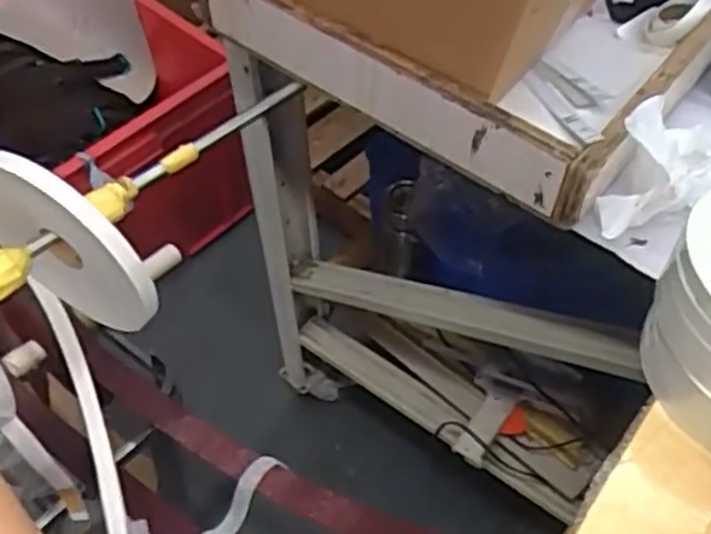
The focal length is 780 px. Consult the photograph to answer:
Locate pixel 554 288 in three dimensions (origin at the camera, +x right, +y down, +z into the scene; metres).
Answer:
(0.237, 0.025, 0.917)

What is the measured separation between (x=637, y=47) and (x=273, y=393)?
0.980 metres

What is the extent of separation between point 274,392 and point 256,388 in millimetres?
35

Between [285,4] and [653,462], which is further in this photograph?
[285,4]

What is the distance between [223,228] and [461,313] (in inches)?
30.36

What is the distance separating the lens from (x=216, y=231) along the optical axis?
1.531 metres

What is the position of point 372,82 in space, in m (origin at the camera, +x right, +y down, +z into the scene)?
(0.015, -0.147, 0.647)

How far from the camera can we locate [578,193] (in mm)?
569

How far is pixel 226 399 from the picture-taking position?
4.910 feet

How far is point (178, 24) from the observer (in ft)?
4.990

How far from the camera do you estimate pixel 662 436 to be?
1.605ft

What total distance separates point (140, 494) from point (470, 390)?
22.13 inches

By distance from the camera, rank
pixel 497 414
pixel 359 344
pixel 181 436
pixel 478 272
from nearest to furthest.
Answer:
pixel 181 436
pixel 478 272
pixel 497 414
pixel 359 344

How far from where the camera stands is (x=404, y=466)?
1.386m

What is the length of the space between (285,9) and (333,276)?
463 mm

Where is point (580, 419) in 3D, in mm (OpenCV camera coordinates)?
(315, 214, 1063)

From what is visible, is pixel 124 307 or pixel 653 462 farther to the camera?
pixel 124 307

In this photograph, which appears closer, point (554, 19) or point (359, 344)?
point (554, 19)

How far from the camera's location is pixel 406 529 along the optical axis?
1.775 ft

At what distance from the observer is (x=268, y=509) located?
24.96 inches

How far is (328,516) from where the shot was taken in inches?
23.36

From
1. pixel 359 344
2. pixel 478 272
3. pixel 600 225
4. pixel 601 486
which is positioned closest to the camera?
pixel 601 486

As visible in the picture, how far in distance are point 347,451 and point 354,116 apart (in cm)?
63.7
